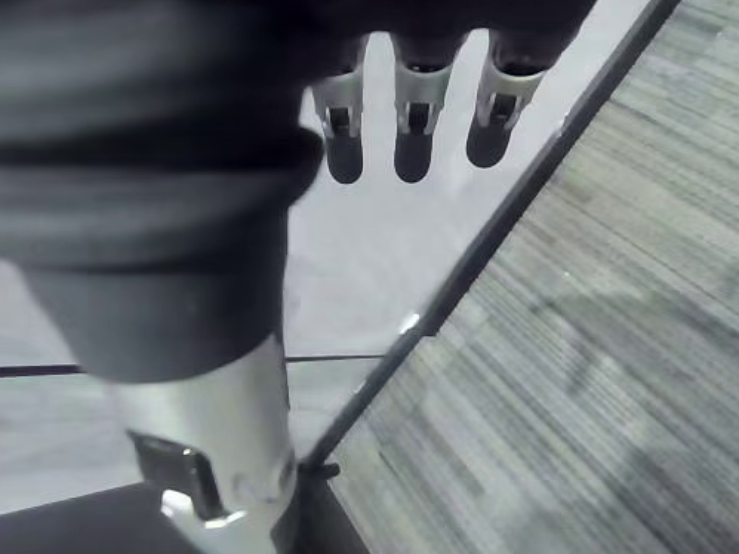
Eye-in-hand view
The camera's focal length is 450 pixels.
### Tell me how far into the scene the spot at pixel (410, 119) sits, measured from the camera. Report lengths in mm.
153 mm

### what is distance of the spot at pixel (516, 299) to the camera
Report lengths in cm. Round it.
74 cm

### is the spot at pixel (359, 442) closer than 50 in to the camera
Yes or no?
Yes

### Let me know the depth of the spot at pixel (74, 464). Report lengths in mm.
444 mm

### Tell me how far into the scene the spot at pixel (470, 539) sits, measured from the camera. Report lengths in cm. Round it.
71 cm

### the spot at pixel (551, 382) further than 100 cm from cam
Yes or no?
No

